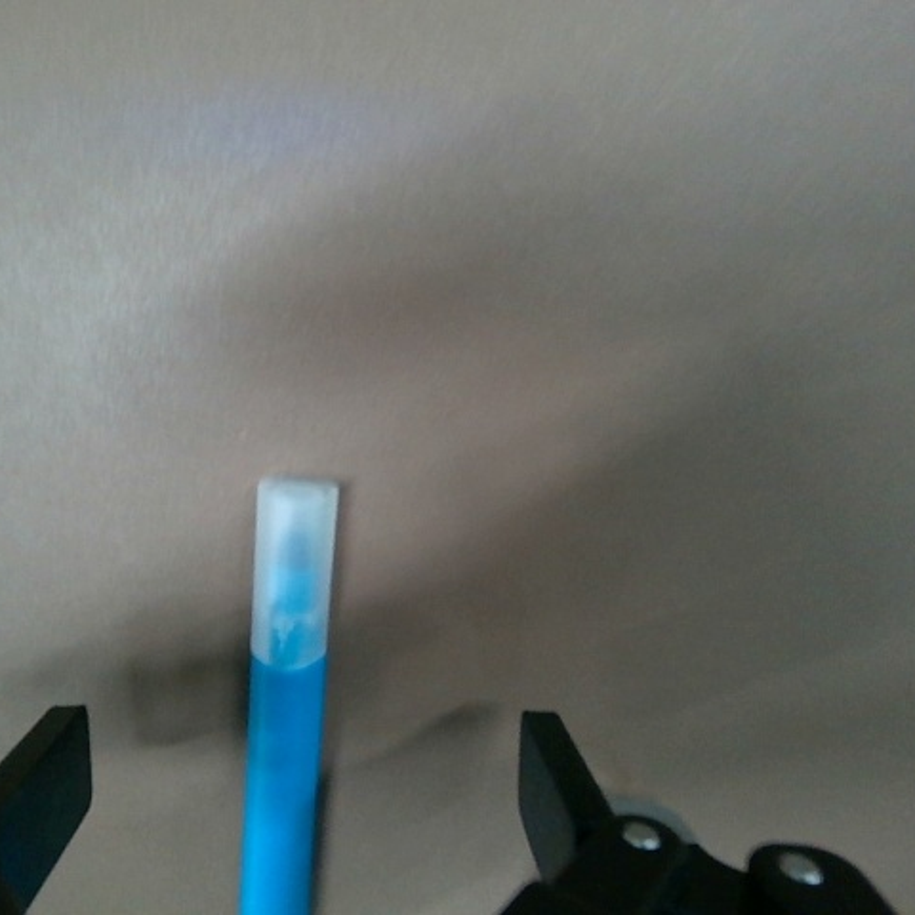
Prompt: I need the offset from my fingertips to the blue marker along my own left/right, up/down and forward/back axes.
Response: 0.4 cm left / 1.1 cm up / 1.2 cm back

